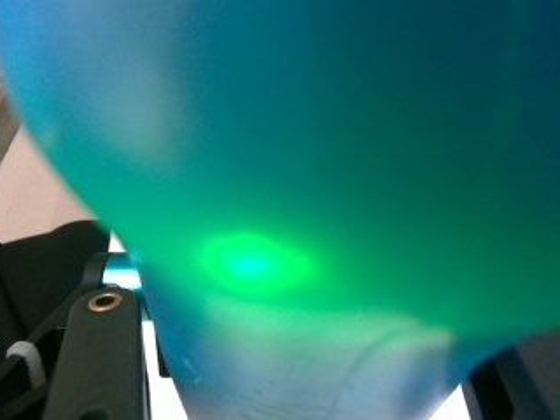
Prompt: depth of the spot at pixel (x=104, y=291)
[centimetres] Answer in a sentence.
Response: The spot at pixel (x=104, y=291) appears at a camera distance of 7.5 cm.

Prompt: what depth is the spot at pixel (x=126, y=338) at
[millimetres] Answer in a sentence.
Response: The estimated depth of the spot at pixel (x=126, y=338) from the camera is 64 mm.

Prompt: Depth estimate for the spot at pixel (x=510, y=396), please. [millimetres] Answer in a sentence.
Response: The depth of the spot at pixel (x=510, y=396) is 66 mm.

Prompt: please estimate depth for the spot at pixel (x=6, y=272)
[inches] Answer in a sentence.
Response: The spot at pixel (x=6, y=272) is at a depth of 12.2 in.

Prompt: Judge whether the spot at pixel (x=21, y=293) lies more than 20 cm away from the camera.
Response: Yes.

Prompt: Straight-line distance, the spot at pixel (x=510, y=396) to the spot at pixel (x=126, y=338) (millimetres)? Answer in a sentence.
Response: The spot at pixel (x=126, y=338) lies at a distance from the spot at pixel (x=510, y=396) of about 65 mm.

